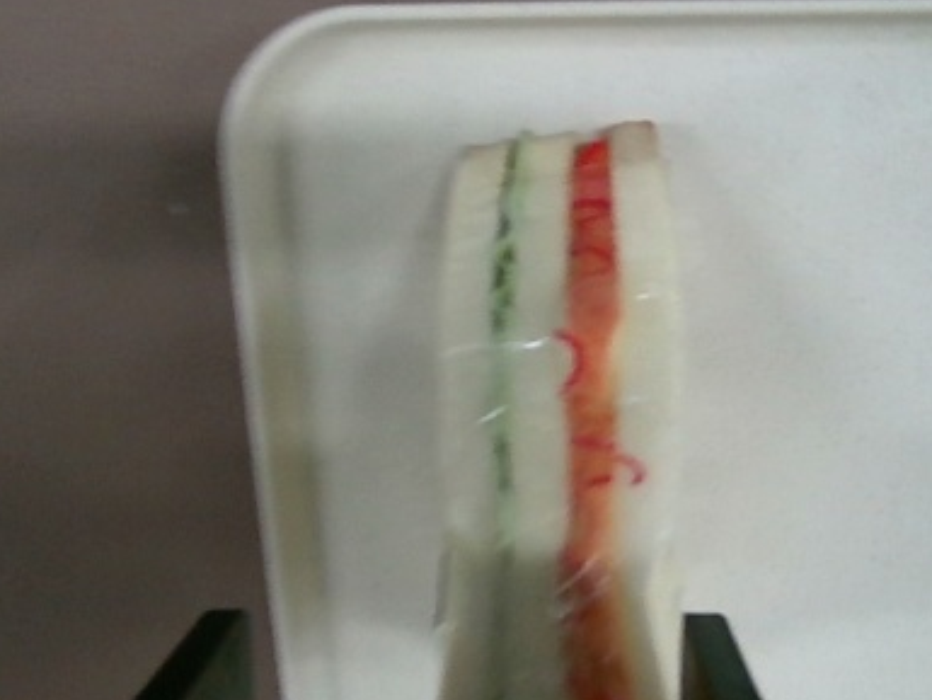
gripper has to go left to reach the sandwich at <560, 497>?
no
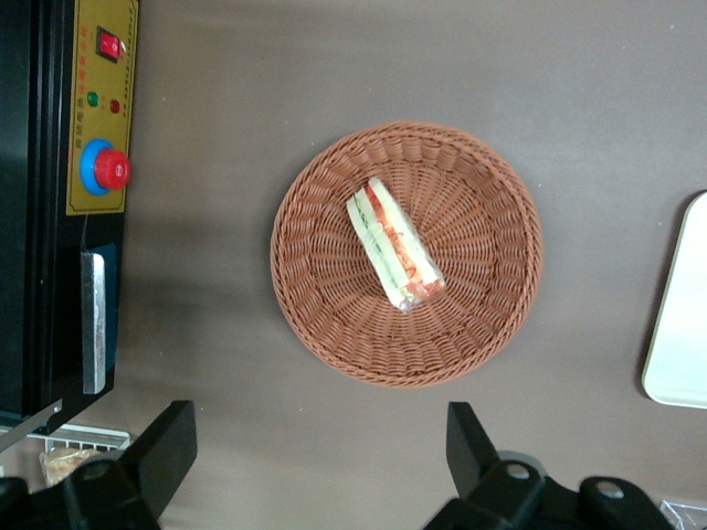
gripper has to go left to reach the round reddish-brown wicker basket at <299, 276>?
yes
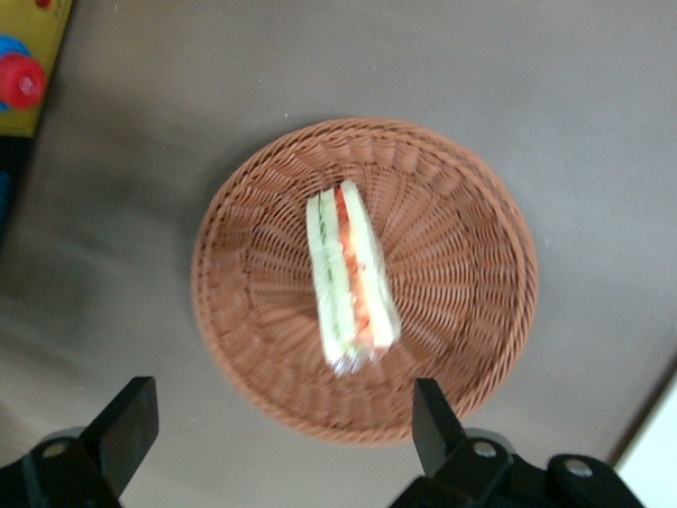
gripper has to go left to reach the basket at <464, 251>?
no
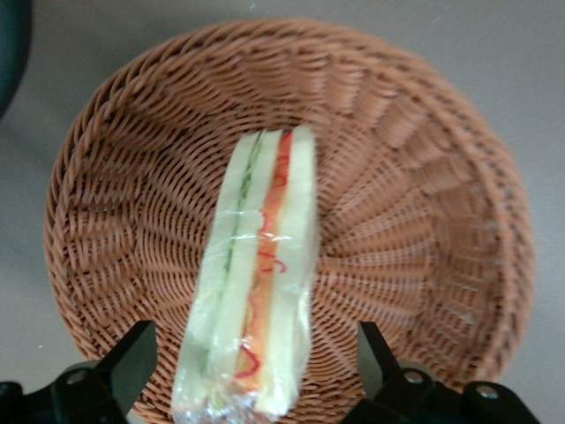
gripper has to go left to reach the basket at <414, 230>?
no
